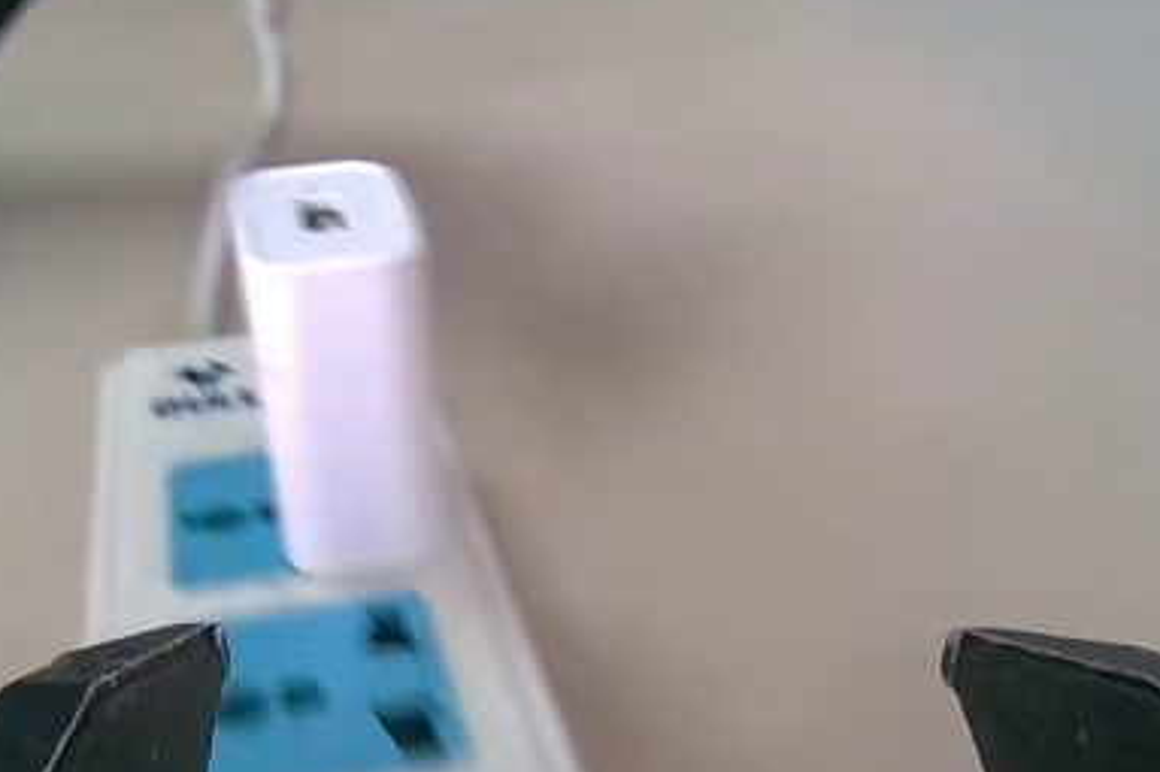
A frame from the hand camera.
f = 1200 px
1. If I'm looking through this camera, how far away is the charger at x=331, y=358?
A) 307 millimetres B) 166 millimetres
B) 166 millimetres
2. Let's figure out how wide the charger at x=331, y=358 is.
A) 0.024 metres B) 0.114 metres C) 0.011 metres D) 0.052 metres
A) 0.024 metres
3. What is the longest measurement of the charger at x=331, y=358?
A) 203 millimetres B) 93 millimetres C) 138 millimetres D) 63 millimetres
D) 63 millimetres
